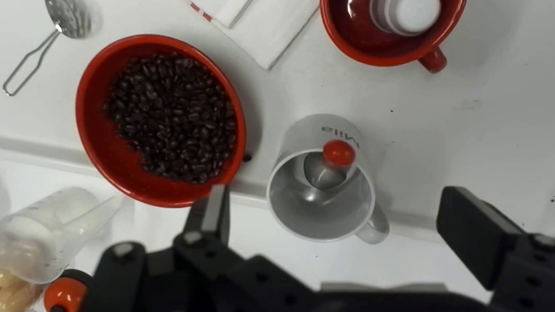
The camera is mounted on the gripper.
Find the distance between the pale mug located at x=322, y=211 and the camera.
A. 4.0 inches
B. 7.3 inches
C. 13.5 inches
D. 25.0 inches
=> C
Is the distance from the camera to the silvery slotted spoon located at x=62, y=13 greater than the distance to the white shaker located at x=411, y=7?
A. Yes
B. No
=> A
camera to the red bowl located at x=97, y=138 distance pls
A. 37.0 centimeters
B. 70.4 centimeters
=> A
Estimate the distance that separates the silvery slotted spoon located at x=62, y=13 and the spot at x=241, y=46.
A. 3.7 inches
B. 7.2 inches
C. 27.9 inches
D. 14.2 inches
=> B
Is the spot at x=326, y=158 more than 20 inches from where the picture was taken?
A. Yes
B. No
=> B
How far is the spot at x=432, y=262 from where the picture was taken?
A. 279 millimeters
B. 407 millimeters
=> B
